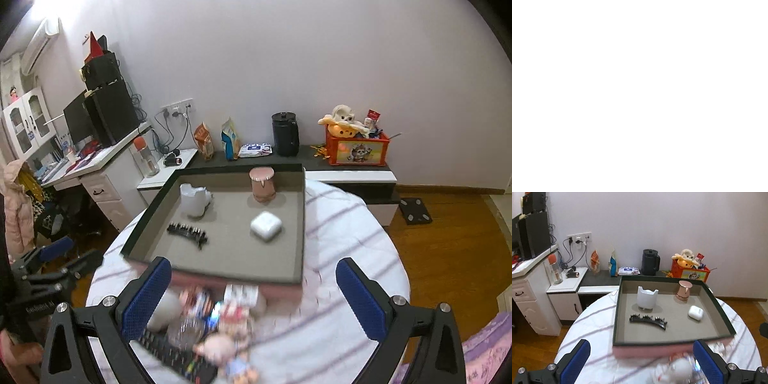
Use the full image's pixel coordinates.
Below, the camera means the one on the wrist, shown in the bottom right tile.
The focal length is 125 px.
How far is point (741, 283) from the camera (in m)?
1.419
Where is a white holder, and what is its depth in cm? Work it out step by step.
Position in the image: (647, 298)
Opposite edges: (636, 297), (656, 300)
Size in the image = sqrt((656 - 636)**2 + (300 - 297)**2) = 20 px
Actual size ~ 5.4 cm
Depth = focal length * actual size / size in the image = 125 * 5.4 / 20 = 33.8 cm
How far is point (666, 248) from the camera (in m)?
1.079
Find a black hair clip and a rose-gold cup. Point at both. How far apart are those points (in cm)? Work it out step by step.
Black hair clip: pixel (648, 320), depth ~ 30.2 cm
Rose-gold cup: pixel (684, 290), depth ~ 36.4 cm
Offset across the image ~ 14.3 cm
Depth offset = 36.4 - 30.2 = 6.2 cm
Total distance = sqrt(offset across the image**2 + depth offset**2) = sqrt(14.3**2 + 6.2**2) = 15.6 cm
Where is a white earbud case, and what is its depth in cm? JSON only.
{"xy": [696, 312], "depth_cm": 32.2}
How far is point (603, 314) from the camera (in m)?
0.324
